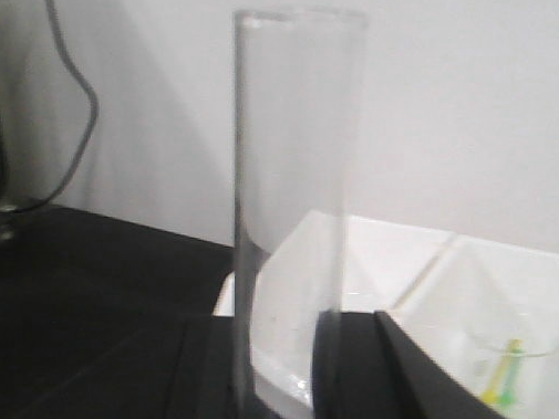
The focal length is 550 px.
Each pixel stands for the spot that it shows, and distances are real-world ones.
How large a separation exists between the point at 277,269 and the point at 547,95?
1.767 feet

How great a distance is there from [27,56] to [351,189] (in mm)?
591

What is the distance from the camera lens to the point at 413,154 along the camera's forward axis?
64.6 cm

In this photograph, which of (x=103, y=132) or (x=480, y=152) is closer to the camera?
(x=480, y=152)

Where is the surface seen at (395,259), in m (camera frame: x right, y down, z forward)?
(0.132, 0.057, 0.620)

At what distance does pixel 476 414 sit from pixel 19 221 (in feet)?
3.35

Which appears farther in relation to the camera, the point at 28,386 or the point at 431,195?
the point at 431,195

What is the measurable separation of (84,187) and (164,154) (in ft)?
0.78

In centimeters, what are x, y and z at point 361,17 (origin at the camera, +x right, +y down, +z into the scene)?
(9.3, -21.8, 62.2)

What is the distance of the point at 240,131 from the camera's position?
0.318ft

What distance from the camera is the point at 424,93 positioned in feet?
2.03

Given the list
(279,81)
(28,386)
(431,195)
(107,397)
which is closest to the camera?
(279,81)

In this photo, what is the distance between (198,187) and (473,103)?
44.0cm

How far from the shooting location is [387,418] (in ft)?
0.27

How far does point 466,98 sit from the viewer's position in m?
0.59

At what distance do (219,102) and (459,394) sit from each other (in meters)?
0.74

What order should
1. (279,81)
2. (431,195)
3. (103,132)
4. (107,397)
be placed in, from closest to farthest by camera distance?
(279,81), (107,397), (431,195), (103,132)

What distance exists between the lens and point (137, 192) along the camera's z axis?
0.95 metres

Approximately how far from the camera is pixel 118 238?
927 millimetres

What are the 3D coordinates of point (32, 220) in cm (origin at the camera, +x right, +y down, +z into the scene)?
(-45.0, 2.0, 100.9)

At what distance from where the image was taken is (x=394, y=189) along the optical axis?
0.67 m

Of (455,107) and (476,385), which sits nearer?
(476,385)

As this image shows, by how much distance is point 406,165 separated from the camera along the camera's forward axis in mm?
655
